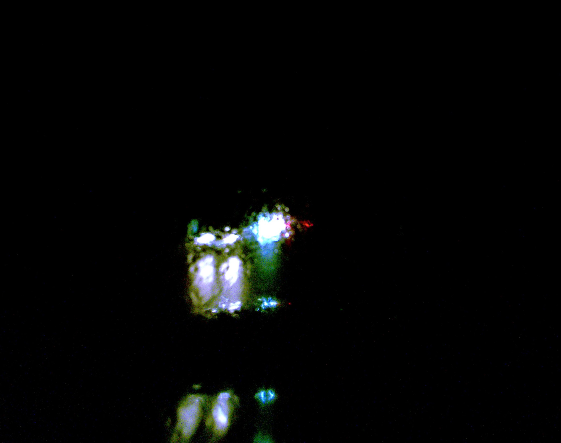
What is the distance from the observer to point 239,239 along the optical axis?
39.6 feet

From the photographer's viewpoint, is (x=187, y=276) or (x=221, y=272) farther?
(x=221, y=272)

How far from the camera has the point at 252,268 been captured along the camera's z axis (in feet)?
22.9

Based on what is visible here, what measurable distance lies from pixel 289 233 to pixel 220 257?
14084mm

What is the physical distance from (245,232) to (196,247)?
125 inches

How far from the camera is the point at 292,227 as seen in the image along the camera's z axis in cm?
2539

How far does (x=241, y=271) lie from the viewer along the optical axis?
659 cm

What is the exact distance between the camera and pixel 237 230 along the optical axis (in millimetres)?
12026

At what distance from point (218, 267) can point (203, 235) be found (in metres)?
1.92

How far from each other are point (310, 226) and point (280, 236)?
26604 millimetres

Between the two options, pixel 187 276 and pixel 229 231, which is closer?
pixel 187 276

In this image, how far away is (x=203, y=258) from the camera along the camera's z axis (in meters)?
11.3

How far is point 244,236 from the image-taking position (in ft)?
40.1

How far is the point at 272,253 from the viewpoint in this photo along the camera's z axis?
9974 mm

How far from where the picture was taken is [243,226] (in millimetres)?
12166

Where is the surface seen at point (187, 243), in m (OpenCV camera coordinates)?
(-10.68, 2.58, 23.13)

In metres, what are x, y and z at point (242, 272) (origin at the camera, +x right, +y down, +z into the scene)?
(-1.30, 1.58, 6.47)

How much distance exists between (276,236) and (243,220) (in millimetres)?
13364

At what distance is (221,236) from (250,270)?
557 centimetres

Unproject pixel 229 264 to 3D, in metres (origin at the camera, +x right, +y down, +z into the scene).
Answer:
(-3.03, 2.41, 11.69)
